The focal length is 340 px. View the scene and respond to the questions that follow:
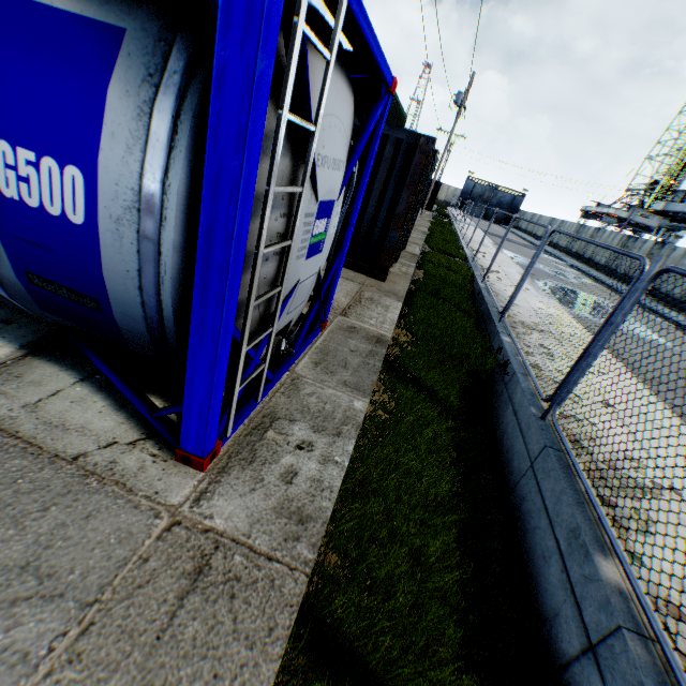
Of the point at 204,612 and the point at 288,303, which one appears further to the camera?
the point at 288,303

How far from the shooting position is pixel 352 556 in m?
2.73

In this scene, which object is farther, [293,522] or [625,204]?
[625,204]

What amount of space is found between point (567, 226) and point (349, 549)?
49809mm

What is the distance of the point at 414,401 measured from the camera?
16.1ft

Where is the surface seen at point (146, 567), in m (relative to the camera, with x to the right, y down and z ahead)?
(-1.06, 1.21, 1.86)

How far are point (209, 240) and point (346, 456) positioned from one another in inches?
81.4

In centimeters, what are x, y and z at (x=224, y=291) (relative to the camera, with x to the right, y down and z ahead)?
(-63, -28, 182)

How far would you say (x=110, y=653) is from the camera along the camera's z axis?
1.54m

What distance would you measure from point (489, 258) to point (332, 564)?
17.2 metres

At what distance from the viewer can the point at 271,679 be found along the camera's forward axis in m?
1.62

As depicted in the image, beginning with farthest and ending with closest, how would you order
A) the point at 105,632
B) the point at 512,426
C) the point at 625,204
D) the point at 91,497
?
the point at 625,204 → the point at 512,426 → the point at 91,497 → the point at 105,632

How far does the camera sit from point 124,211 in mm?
1814

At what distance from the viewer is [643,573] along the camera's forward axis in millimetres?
2777

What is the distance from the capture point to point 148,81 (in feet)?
5.38

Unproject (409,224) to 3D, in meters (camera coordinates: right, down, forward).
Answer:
(1.90, -3.36, 9.73)

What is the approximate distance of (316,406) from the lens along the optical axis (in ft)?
11.2

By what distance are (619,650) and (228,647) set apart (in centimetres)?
253

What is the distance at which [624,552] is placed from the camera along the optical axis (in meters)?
2.66

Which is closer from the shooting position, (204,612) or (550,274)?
(204,612)

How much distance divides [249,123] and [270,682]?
253 cm

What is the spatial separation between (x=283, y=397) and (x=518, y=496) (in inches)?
122

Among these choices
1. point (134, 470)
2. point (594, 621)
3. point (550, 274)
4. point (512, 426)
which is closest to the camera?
point (134, 470)
